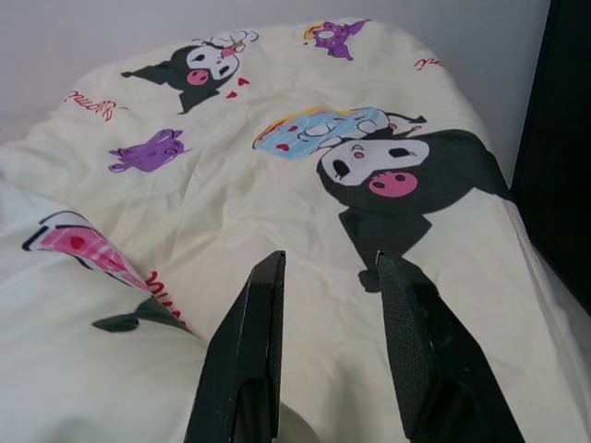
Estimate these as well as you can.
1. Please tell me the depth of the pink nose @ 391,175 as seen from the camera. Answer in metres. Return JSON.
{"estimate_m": 0.325}
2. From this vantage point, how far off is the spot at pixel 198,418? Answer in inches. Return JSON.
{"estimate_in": 2.4}
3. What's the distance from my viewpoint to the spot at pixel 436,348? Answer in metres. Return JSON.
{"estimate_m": 0.072}
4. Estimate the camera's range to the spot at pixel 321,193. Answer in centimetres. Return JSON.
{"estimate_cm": 32.3}
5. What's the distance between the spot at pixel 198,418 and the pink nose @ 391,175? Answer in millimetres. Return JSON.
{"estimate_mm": 289}
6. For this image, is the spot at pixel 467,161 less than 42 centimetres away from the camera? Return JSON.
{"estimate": true}
